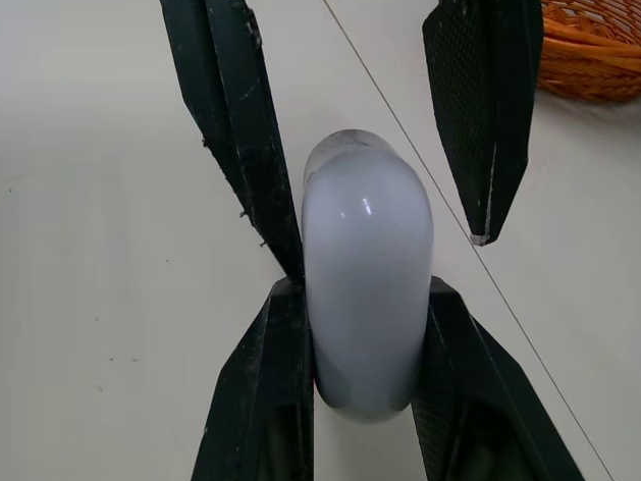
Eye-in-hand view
> Check whether the distance from the camera to the spot at pixel 115,263 exceeds 10 cm. Reply YES or NO.
YES.
> What's the range from the camera to the spot at pixel 397,252, in centimetres?
6.3 cm.
> checking depth order, the spot at pixel 524,322 or the spot at pixel 521,97 nearer the camera?
The spot at pixel 521,97.
> Give the 3D distance separating the spot at pixel 450,67 and the spot at pixel 524,322. Measure in centimetres.
19.3 cm.
> Please tell me the depth of the spot at pixel 404,173 as seen from the camera. Measure in centimetres.
6.8 cm.
